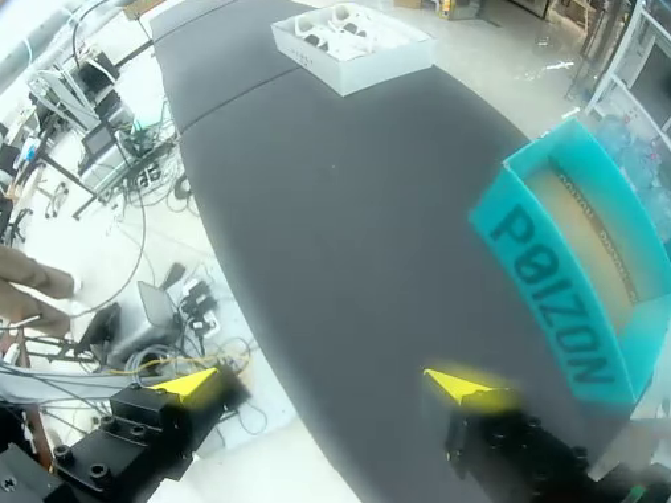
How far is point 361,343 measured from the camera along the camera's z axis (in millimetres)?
394

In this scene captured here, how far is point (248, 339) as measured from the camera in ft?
3.427

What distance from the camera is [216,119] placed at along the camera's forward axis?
605mm

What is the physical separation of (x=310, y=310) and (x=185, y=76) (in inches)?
36.16

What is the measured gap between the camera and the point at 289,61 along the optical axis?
0.670 metres

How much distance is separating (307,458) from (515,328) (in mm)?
1018

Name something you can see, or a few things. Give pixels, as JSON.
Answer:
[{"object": "teal box", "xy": [572, 295]}]

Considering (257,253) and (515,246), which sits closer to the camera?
(515,246)

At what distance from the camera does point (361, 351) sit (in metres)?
0.390

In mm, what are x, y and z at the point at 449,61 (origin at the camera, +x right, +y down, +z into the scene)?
(301, -504, 566)

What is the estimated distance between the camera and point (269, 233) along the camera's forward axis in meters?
0.472

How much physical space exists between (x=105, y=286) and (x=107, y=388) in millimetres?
1002

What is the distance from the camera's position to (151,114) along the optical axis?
67.20 inches

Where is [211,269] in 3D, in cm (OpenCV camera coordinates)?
(-55.8, 7.4, 116.9)

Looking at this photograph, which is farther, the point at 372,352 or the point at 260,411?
the point at 260,411

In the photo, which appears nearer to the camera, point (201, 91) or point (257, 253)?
point (257, 253)

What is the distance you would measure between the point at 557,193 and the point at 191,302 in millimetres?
1309

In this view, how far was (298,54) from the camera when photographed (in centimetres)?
62.2
